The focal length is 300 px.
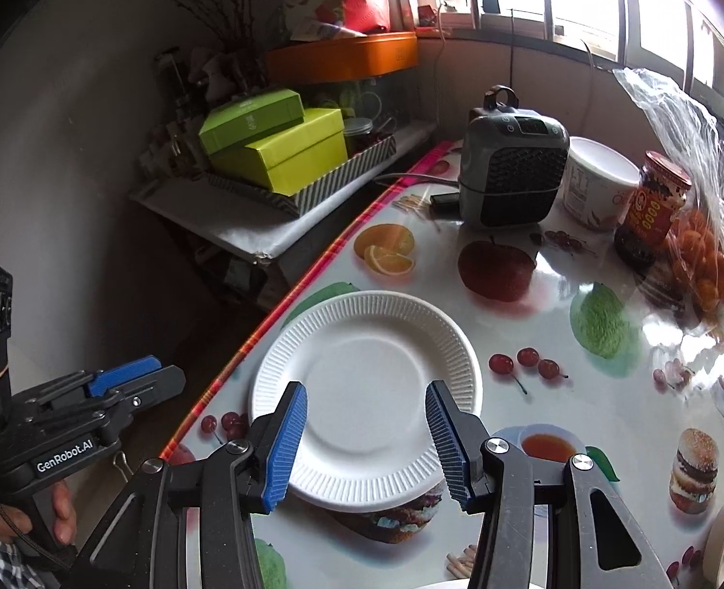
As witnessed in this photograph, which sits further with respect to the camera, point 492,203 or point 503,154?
point 492,203

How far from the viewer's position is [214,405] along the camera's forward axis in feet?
0.758

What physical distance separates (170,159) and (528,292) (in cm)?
85.6

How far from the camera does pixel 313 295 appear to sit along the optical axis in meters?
0.287

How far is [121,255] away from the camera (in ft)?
2.378

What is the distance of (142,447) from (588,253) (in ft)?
4.323

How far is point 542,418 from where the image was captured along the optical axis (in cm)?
17.9

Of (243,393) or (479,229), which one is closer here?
(243,393)

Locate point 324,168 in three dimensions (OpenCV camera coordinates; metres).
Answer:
(-0.058, -0.195, 0.429)

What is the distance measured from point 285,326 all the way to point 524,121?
29.4 centimetres

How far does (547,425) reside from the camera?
0.575 ft

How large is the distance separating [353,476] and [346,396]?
0.062 metres

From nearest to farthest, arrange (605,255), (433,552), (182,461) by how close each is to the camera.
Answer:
(433,552), (182,461), (605,255)

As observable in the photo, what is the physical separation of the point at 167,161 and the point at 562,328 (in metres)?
0.913

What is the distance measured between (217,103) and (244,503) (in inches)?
34.45

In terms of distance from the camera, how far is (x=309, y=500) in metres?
0.161

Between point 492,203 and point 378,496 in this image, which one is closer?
point 378,496

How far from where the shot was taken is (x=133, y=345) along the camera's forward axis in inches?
33.89

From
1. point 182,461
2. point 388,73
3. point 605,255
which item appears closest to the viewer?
point 182,461

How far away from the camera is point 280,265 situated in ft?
1.354

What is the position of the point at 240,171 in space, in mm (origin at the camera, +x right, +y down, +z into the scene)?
(-192, -196, 417)

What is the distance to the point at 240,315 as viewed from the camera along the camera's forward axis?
3.483 ft

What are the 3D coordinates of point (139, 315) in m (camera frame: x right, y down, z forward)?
(-0.797, 0.063, 0.851)
